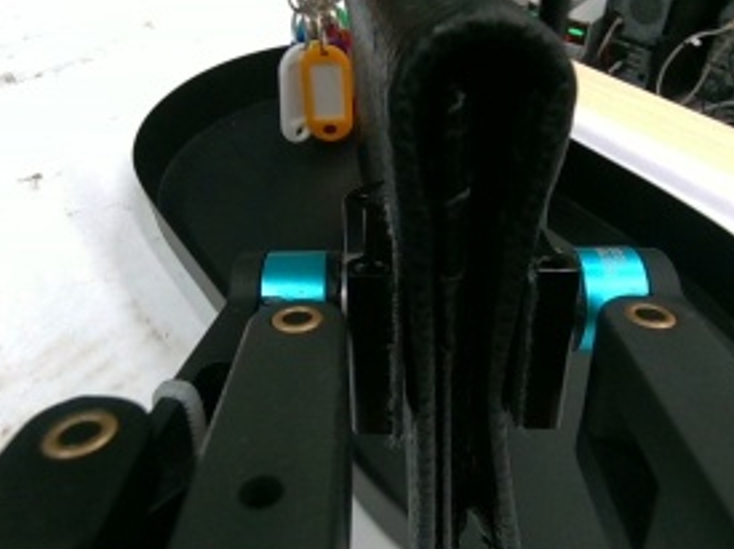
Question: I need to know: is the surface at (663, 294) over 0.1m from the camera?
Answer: no

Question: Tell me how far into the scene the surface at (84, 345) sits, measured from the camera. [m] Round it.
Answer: 0.22m from the camera.

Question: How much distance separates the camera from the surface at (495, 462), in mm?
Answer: It's about 93mm away.

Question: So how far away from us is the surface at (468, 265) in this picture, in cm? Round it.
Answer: That's 8cm.

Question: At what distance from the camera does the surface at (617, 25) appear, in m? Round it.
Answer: 1.40m from the camera.

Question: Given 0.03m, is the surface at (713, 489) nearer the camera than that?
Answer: no

